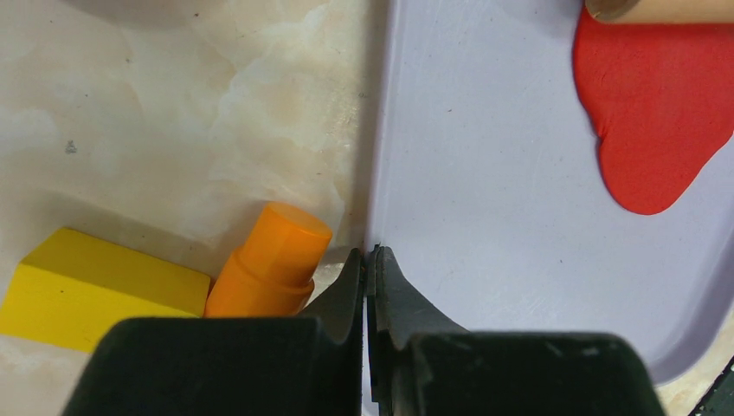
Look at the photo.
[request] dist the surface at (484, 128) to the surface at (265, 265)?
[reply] 9.7 centimetres
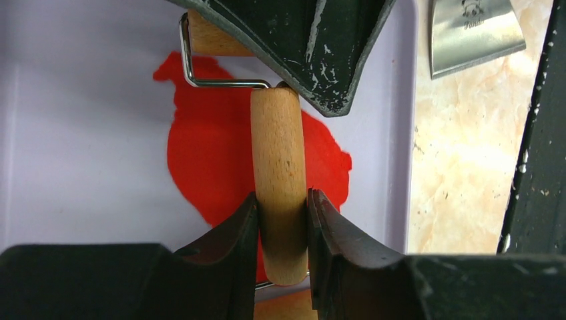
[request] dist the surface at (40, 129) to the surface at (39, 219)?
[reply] 4.4 centimetres
